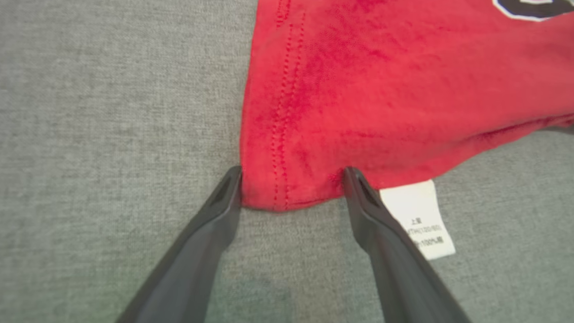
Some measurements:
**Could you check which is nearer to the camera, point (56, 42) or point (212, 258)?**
point (212, 258)

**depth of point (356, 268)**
about 94 millimetres

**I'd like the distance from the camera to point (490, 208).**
about 119 millimetres

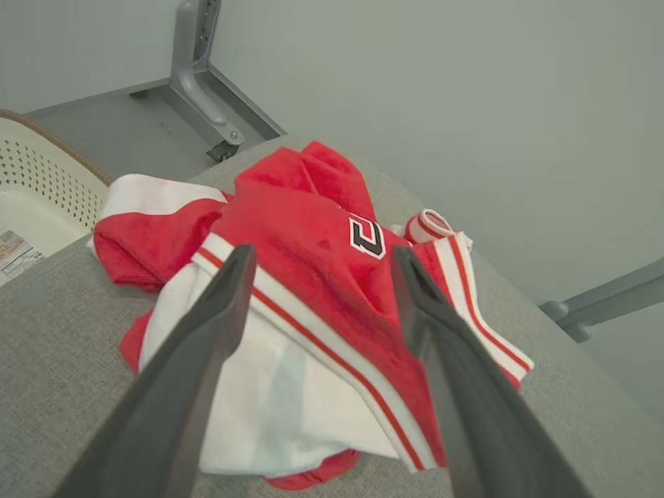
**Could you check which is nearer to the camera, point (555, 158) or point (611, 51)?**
point (611, 51)

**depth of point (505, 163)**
about 597 millimetres

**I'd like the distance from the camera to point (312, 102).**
about 722 millimetres

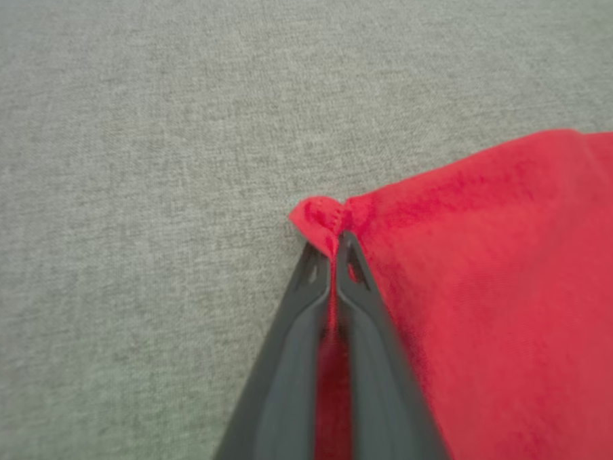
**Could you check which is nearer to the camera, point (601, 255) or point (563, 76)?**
point (601, 255)

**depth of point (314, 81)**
about 125 millimetres

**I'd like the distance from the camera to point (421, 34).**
about 140 millimetres

